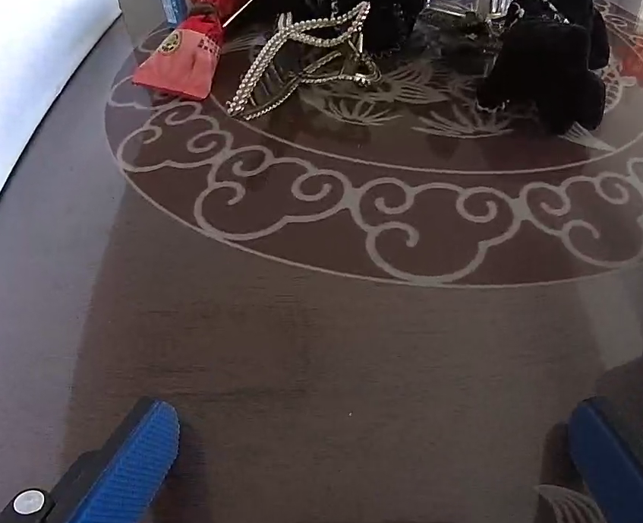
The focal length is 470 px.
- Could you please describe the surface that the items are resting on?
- A dark brown tabletop with a scrollwork design
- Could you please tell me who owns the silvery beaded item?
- I'm sorry, but the photo can't show who owns it.
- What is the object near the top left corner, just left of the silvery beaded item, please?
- A small red drawstring pouch
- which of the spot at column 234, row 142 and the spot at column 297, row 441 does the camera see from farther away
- the spot at column 234, row 142
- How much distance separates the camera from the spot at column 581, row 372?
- about 11.4 centimeters
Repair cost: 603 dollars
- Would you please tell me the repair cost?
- 603 dollars
